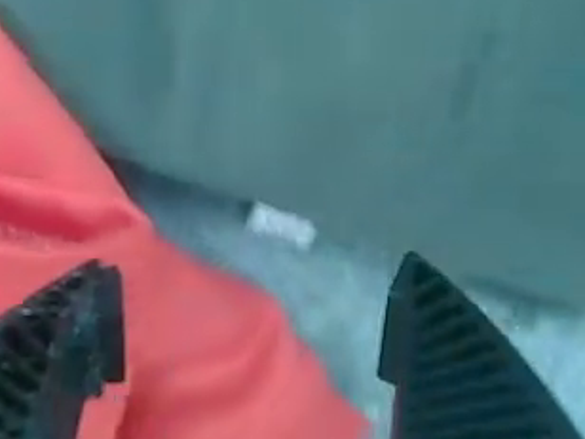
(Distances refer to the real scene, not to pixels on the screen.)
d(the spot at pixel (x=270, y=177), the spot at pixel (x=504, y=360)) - 8.2 cm
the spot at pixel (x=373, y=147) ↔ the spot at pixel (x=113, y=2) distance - 6.4 cm
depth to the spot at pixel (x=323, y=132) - 18.5 cm
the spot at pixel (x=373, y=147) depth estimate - 19.0 cm
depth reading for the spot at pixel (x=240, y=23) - 17.1 cm
